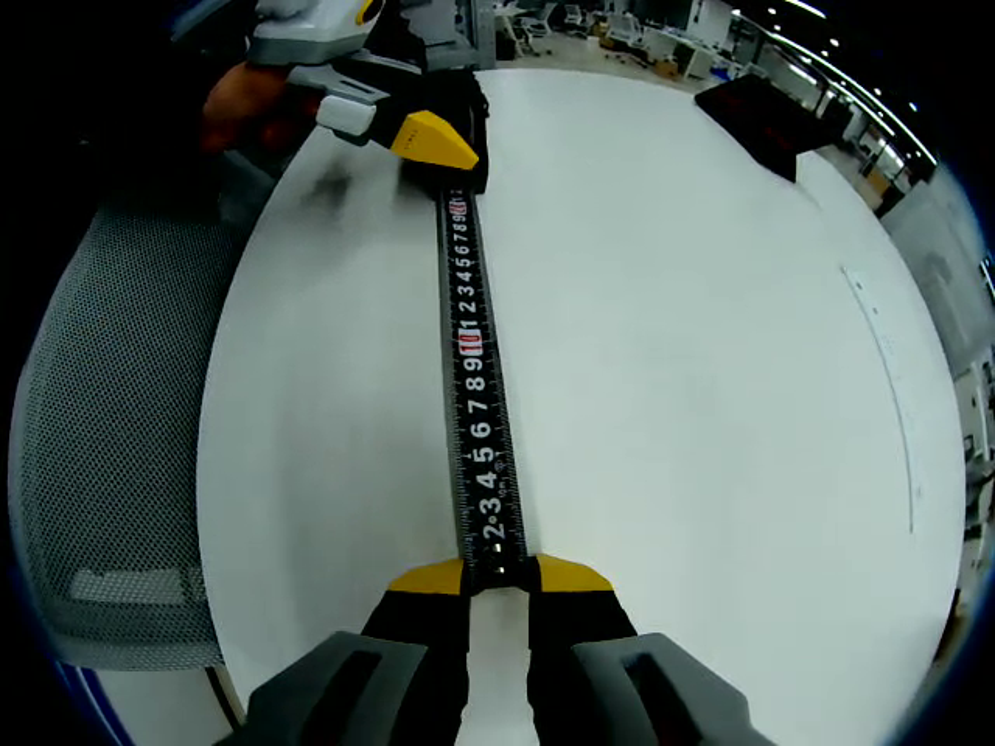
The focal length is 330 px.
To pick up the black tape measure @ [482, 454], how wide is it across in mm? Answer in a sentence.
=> My estimate is 23 millimetres.
